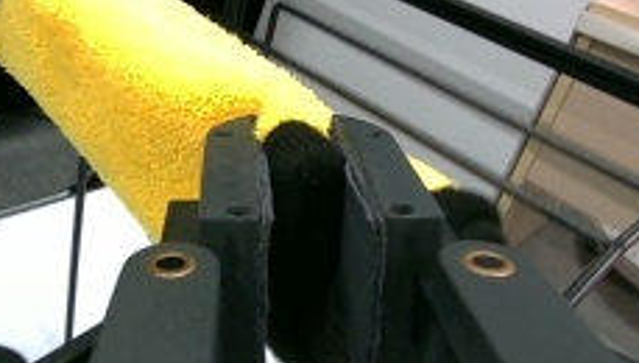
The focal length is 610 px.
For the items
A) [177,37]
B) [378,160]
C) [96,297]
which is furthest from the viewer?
[96,297]

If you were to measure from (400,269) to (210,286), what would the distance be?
0.089 ft

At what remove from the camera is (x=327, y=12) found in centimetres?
166.5

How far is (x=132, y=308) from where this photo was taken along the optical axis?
0.062 meters

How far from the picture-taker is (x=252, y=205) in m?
0.078

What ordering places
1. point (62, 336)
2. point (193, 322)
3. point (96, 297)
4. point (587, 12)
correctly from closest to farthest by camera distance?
point (193, 322), point (62, 336), point (96, 297), point (587, 12)

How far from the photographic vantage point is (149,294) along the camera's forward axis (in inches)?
2.53

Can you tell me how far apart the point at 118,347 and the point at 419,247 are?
0.041 meters

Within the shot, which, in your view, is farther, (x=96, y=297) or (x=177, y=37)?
(x=96, y=297)

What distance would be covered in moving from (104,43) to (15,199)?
1.498 m

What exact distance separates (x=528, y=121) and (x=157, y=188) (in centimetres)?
135.1

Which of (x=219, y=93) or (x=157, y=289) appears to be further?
(x=219, y=93)

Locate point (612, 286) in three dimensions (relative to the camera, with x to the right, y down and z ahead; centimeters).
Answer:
(77.3, 27.4, 175.4)

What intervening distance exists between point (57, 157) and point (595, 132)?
1343 mm

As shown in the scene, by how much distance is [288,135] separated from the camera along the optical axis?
0.330 feet

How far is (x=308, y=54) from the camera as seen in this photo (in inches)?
69.03

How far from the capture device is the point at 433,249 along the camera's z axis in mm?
82

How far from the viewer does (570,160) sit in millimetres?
1391

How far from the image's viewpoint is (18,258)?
45.8cm

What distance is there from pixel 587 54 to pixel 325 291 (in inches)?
39.09

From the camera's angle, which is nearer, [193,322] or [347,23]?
[193,322]

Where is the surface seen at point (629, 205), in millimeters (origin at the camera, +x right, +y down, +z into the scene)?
(630, 44, 1342)

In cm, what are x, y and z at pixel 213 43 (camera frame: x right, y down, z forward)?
(-2.4, -3.1, 13.1)
